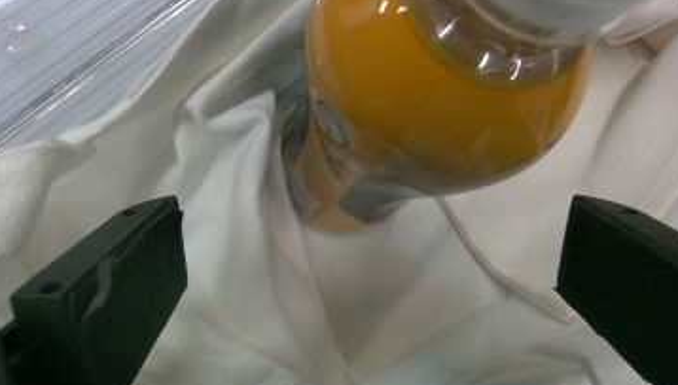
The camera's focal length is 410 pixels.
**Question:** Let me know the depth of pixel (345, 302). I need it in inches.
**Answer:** About 7.5 inches.

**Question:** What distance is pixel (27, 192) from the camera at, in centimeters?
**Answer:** I'd say 8.8 centimeters.

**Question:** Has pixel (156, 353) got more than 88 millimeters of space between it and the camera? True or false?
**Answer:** true

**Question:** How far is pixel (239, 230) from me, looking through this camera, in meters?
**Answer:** 0.137 meters or so.

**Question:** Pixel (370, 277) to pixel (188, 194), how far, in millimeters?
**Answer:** Approximately 96 millimeters.

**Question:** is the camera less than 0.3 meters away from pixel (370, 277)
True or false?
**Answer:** true

